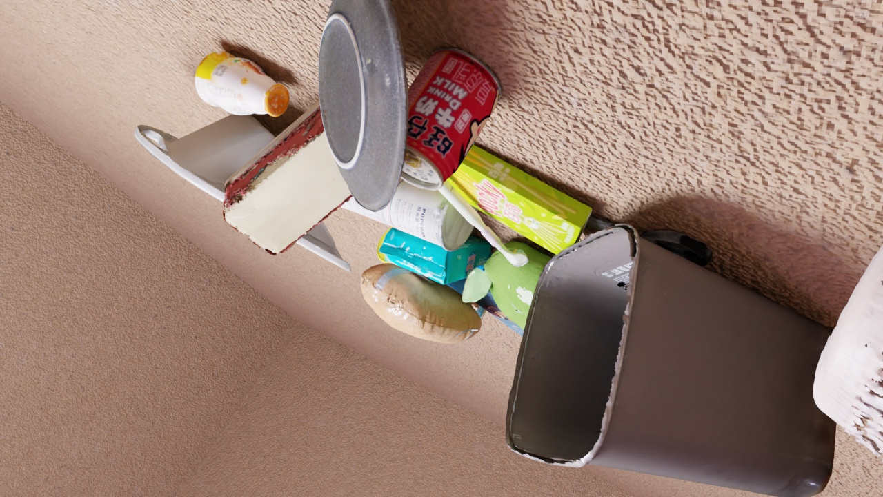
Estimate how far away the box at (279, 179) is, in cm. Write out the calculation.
Edges: (225, 221), (326, 136)
True span across the view ≈ 14.1 cm
Span in pixels = √((326 - 225)² + (221 - 136)²) = 132 px
Focal length ≈ 630 px
Distance from the camera = focal length · true span / span in pixels = 630 · 14.1 / 132 = 67.3 cm
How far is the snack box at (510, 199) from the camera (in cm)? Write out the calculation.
Edges: (457, 168), (579, 235)
True span across the view ≈ 13.7 cm
Span in pixels = √((579 - 457)² + (235 - 168)²) = 139 px
Distance from the camera = focal length · true span / span in pixels = 630 · 13.7 / 139 = 62.1 cm
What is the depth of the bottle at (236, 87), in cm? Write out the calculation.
Edges: (196, 68), (288, 106)
True span across the view ≈ 11.0 cm
Span in pixels = √((288 - 196)² + (106 - 68)²) = 100 px
Distance from the camera = focal length · true span / span in pixels = 630 · 11.0 / 100 = 69.3 cm
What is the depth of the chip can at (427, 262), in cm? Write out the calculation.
Edges: (377, 244), (489, 256)
True span across the view ≈ 17.3 cm
Span in pixels = √((489 - 377)² + (256 - 244)²) = 113 px
Distance from the camera = focal length · true span / span in pixels = 630 · 17.3 / 113 = 96.5 cm
